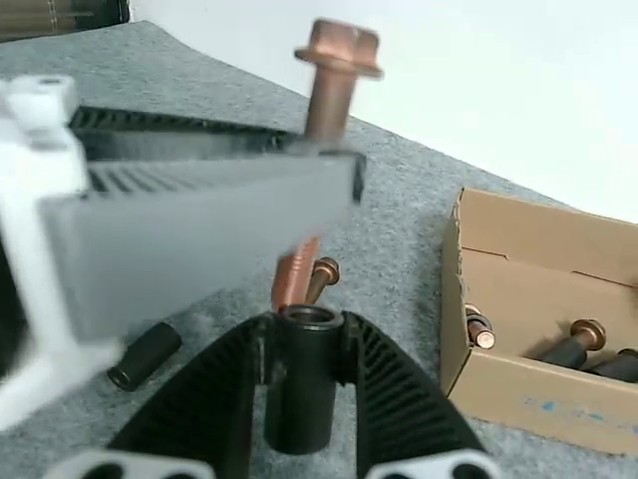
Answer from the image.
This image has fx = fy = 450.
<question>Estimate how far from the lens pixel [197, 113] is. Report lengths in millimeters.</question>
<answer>470 millimeters</answer>
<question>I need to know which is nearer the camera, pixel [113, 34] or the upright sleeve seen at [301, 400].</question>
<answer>The upright sleeve seen at [301, 400]</answer>
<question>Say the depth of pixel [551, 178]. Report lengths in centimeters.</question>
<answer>43.1 centimeters</answer>
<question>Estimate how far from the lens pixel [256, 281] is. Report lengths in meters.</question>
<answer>0.290 meters</answer>
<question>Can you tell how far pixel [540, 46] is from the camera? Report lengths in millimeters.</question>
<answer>388 millimeters</answer>
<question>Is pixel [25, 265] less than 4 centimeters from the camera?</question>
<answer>No</answer>
